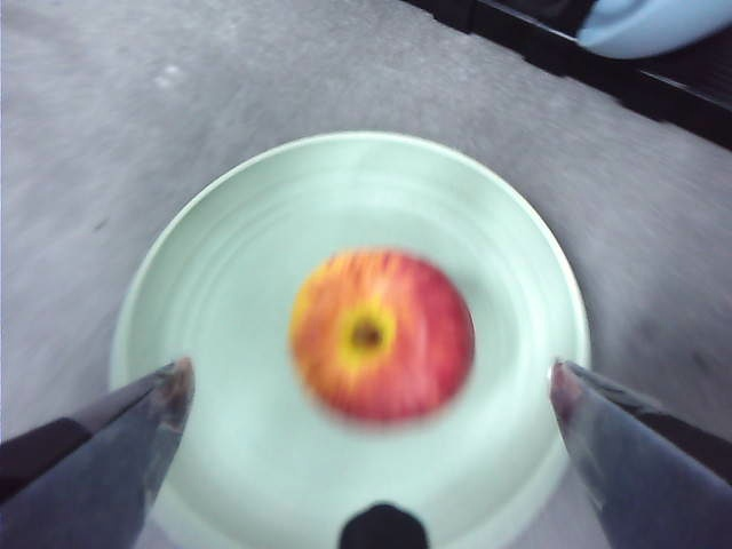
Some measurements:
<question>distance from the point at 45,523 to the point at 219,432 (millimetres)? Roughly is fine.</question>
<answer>158</answer>
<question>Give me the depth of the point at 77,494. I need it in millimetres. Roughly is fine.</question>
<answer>86</answer>
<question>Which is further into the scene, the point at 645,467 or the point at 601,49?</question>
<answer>point at 601,49</answer>
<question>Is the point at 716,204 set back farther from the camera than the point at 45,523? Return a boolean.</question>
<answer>True</answer>
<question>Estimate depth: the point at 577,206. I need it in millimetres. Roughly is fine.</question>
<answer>248</answer>
